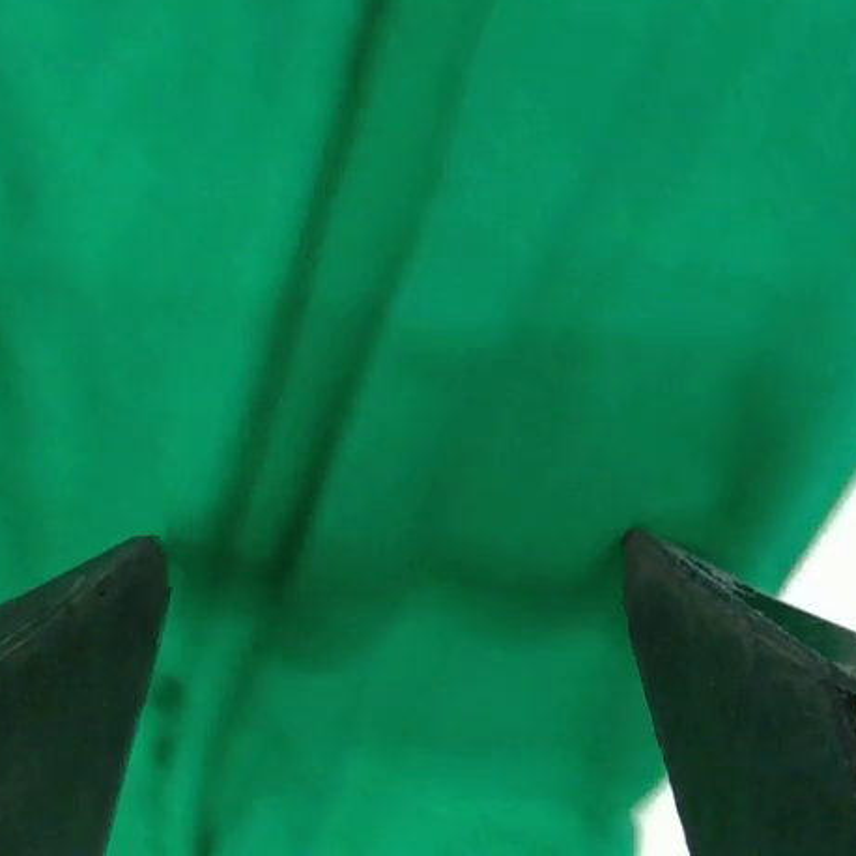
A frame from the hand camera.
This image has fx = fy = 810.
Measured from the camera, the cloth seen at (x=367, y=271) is 13.9 cm away.
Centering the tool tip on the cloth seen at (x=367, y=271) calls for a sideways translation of 0.4 cm left.
